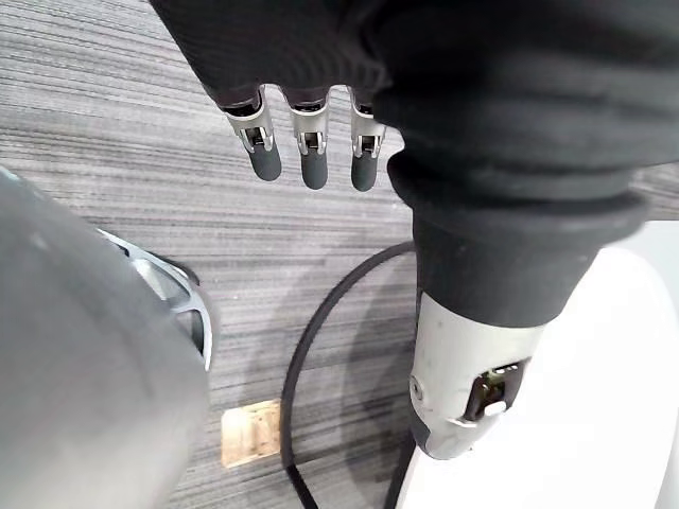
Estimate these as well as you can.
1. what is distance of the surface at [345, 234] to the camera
~68.5 cm
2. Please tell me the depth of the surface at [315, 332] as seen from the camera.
~67.2 cm
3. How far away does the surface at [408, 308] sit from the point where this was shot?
~78.4 cm
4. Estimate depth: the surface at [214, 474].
~60.9 cm
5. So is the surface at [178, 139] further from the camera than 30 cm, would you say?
yes
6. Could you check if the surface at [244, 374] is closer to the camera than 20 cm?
no
